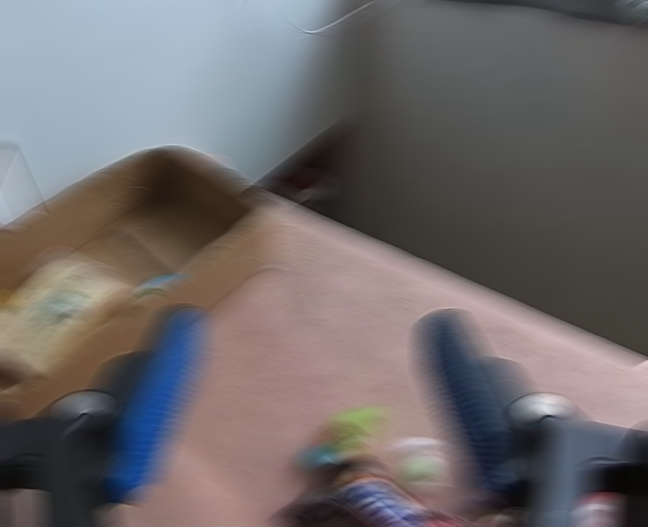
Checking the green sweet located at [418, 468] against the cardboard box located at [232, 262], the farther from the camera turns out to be the cardboard box.
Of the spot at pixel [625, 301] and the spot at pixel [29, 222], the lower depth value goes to the spot at pixel [29, 222].
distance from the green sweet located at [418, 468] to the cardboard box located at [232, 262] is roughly 20.1 centimeters
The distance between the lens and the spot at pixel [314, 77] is 69.4 centimeters.
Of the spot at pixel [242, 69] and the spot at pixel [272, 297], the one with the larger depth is the spot at pixel [242, 69].
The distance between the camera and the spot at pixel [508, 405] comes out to 8.3 centimeters.
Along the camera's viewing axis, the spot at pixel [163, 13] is 41.6 centimeters out.
